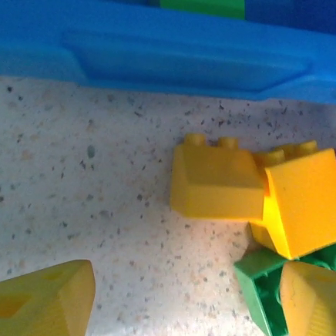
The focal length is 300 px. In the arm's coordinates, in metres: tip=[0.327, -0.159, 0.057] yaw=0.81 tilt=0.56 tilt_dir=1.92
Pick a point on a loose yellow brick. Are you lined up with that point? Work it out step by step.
Loose yellow brick: at (215, 185)
Going straight down, the gripper lands at: (160, 243)
Offset right in the picture ≈ 0.016 m
Offset up in the picture ≈ 0.029 m
Picture right, in the arm's axes = (cos(yaw), sin(yaw)) = (cos(0.81), sin(0.81)) = (0.689, 0.724)
Picture up, in the arm's axes = (-sin(yaw), cos(yaw)) = (-0.724, 0.689)
Move = offset right × picture right + offset up × picture up = 0.016 × (0.689, 0.724) + 0.029 × (-0.724, 0.689) = (-0.010, 0.032) m
Target = tip + move = (0.327, -0.159) + (-0.010, 0.032) = (0.317, -0.127) m
Length of the move = √((-0.010)² + 0.032²) = 0.034 m
Lined up (within 0.02 m)? 0.034 ≥ 0.02, so no
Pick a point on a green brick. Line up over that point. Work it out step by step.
Green brick: at (263, 288)
Going straight down, the gripper lands at: (160, 243)
Offset right in the picture ≈ 0.042 m
Offset up in the picture ≈ -0.017 m
Picture right, in the arm's axes = (cos(yaw), sin(yaw)) = (cos(0.81), sin(0.81)) = (0.689, 0.724)
Picture up, in the arm's axes = (-sin(yaw), cos(yaw)) = (-0.724, 0.689)
Move = offset right × picture right + offset up × picture up = 0.042 × (0.689, 0.724) + (-0.017) × (-0.724, 0.689) = (0.041, 0.019) m
Target = tip + move = (0.327, -0.159) + (0.041, 0.019) = (0.368, -0.140) m
Length of the move = √(0.041² + 0.019²) = 0.045 m
Already lined up (within 0.02 m)? 0.045 ≥ 0.02, so no
